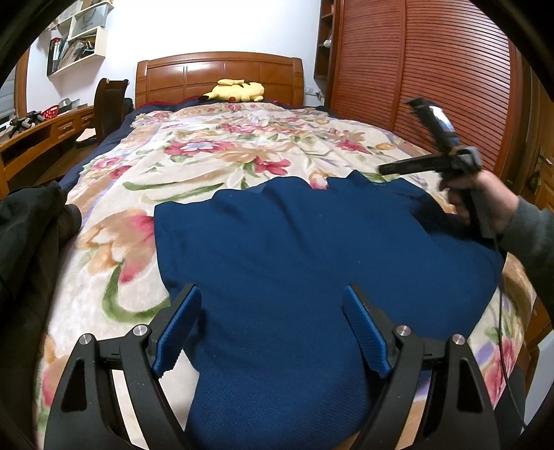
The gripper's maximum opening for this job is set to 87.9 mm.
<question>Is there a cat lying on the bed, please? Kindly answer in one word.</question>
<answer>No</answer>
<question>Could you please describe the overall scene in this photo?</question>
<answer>A bedroom is shown with a wooden-headboard bed covered by a floral bedspread, and a dark blue piece of fabric is spread across it. A yellow plush-like item rests near the headboard, with shelves and a desk to the left and reddish-brown slatted doors to the right. A person's hand reaches in from the right holding a dark handheld device, and black and blue gripper fingers are visible at the bottom.</answer>
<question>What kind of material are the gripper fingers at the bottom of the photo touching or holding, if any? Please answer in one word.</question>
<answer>Fabric</answer>
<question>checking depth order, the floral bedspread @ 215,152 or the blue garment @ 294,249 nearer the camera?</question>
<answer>That's the blue garment.</answer>
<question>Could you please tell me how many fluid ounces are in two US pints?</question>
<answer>There are 32 US fluid ounces in two US pints.</answer>
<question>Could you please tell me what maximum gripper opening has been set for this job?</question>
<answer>The maximum gripper opening is set to 87.9 mm.</answer>
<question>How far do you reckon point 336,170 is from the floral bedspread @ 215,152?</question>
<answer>Close to 31.3 centimeters.</answer>
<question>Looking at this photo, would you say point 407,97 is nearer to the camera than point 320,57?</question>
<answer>yes</answer>
